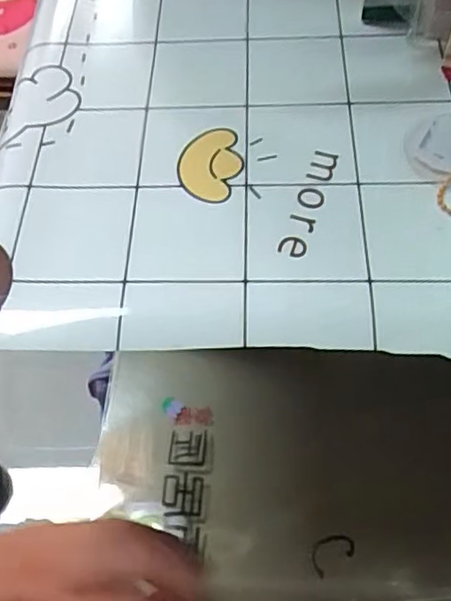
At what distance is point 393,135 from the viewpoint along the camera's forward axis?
0.927 ft

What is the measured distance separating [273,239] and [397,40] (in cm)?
14.1

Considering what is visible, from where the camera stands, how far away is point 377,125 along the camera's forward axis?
28.8cm

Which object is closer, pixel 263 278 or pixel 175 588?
pixel 263 278

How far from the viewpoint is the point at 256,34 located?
1.047ft

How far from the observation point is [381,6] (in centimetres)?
31.3

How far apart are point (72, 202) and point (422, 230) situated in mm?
153

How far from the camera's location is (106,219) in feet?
0.942

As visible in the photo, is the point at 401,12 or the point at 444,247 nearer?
the point at 444,247

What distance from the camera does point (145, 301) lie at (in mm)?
251

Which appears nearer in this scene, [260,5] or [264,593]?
[260,5]

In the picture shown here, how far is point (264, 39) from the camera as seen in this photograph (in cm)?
31.8

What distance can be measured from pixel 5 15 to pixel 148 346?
2.179ft

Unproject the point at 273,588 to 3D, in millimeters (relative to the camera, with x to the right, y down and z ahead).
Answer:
(31, 185, 428)

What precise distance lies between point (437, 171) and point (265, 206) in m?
0.076

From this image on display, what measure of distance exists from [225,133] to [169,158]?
0.051 m

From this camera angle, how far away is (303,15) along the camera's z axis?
0.321 m

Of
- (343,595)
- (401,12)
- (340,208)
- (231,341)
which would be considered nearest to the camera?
(231,341)

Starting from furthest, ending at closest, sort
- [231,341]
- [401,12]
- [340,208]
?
1. [401,12]
2. [340,208]
3. [231,341]

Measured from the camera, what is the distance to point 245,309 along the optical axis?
0.246m

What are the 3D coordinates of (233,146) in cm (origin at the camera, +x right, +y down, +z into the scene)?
(0.4, -7.1, 28.2)

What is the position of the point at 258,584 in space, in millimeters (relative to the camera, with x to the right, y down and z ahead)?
(21, 184, 430)

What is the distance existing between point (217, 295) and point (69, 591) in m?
0.182
